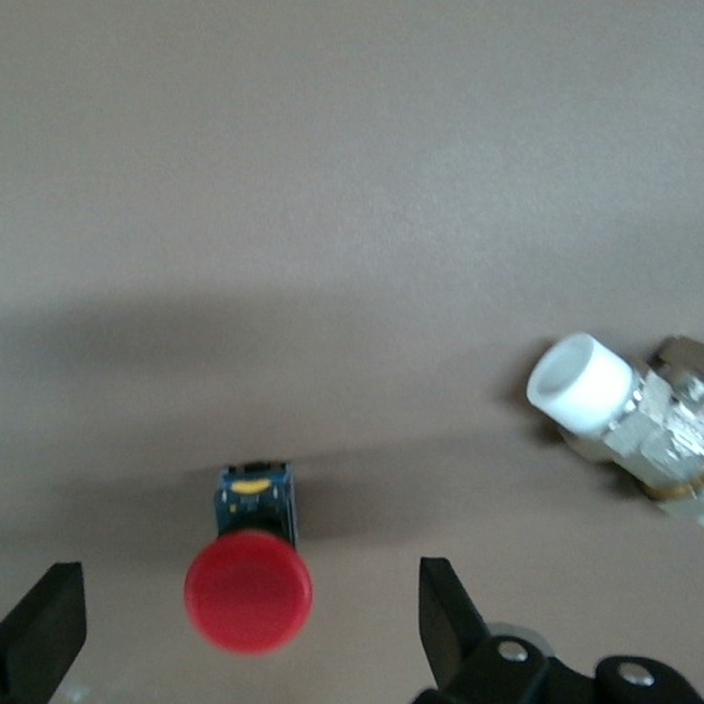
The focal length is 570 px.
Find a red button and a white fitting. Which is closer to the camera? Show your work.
Red button: pixel (248, 583), depth ~ 16.9 cm
White fitting: pixel (581, 382), depth ~ 20.4 cm
Compare the depths: 16.9 < 20.4
Answer: red button
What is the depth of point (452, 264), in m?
0.230
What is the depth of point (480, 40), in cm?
21.7
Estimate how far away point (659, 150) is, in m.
0.225
